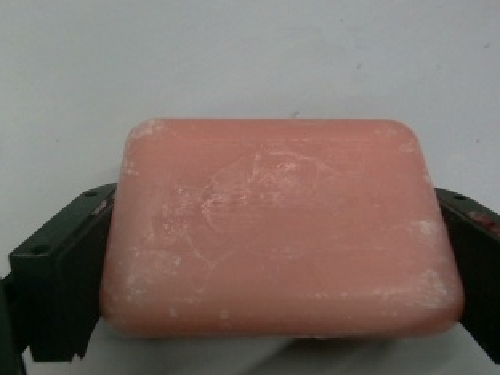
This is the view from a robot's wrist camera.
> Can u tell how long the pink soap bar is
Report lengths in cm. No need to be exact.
7 centimetres
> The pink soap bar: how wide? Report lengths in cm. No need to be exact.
5 centimetres
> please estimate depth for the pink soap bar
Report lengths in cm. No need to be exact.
7 centimetres
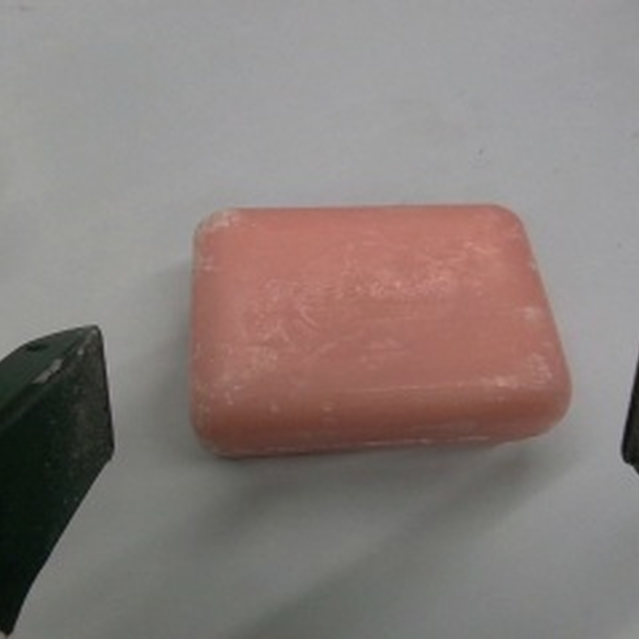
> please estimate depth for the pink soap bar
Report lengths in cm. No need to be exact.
12 centimetres
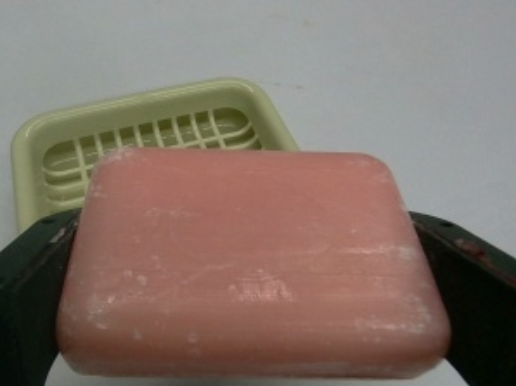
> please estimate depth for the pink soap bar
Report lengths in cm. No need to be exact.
7 centimetres
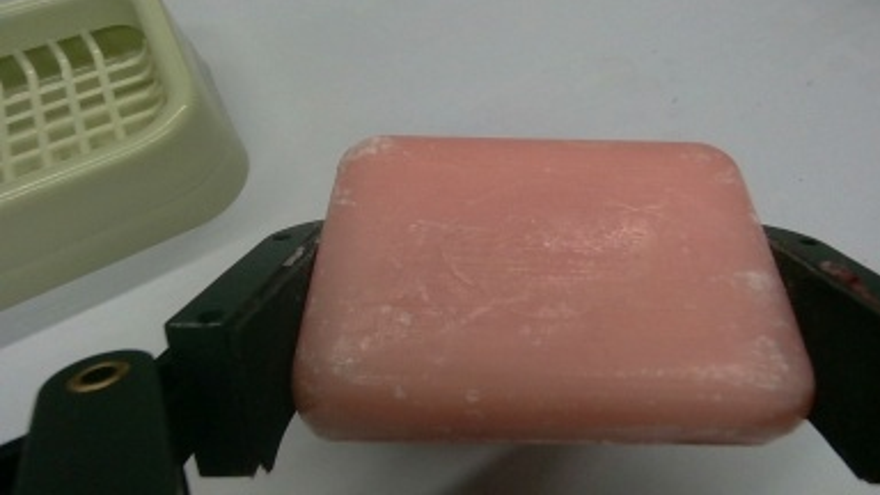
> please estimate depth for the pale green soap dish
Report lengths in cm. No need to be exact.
12 centimetres
